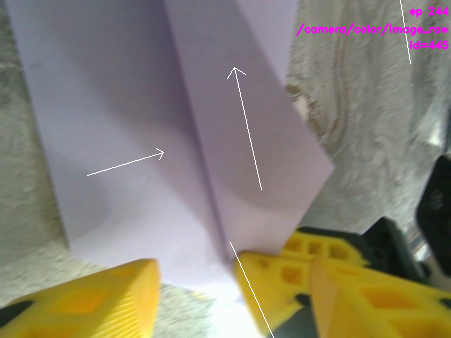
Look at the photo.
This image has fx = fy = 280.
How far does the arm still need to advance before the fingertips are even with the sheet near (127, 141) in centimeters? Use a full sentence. Counting only the direction the gripper points, the sheet near (127, 141) is ahead of the jaw tips by 2.0 centimetres.
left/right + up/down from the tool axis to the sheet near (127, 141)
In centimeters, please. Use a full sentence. The gripper is lined up with the sheet near (127, 141) once it moves 3.6 centimetres to the left and 4.0 centimetres up.
